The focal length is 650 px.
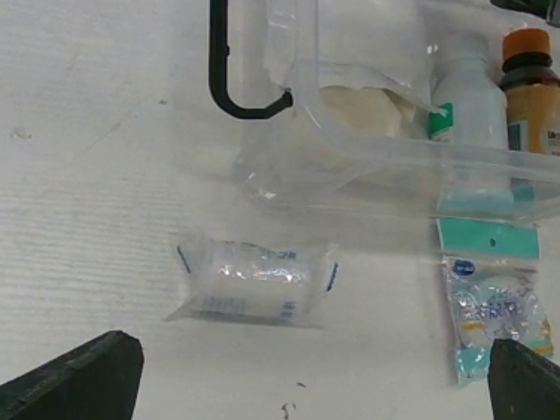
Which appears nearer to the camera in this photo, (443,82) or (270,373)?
(270,373)

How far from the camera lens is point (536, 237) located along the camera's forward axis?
0.40m

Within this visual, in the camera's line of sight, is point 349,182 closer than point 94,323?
No

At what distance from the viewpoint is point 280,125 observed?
32.0 centimetres

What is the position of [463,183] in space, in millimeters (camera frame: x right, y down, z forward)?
(99, -14, 343)

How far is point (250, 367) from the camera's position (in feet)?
1.10

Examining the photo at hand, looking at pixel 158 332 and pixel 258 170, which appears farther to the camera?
pixel 258 170

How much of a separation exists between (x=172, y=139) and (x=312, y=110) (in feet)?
0.40

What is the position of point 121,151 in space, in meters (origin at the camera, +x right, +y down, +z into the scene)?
(-0.080, -0.029, 0.341)

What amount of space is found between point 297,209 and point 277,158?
3.9cm

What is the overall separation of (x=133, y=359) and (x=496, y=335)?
268mm

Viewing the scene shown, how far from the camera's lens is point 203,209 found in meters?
0.35

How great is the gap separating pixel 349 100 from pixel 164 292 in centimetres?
13.5

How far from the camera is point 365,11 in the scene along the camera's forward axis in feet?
1.19

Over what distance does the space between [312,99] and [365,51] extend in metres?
0.11

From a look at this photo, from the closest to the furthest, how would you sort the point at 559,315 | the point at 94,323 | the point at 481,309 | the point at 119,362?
the point at 119,362 < the point at 94,323 < the point at 481,309 < the point at 559,315

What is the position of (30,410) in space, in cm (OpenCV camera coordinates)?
(-3.8, 3.1, 9.9)

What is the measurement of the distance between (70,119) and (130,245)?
6.9 cm

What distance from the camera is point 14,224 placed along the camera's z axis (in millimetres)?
318

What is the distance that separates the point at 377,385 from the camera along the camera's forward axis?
1.158ft

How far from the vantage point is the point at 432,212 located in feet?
1.26

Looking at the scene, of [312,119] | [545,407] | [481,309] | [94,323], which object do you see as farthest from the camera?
[481,309]

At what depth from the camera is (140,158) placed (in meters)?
0.34
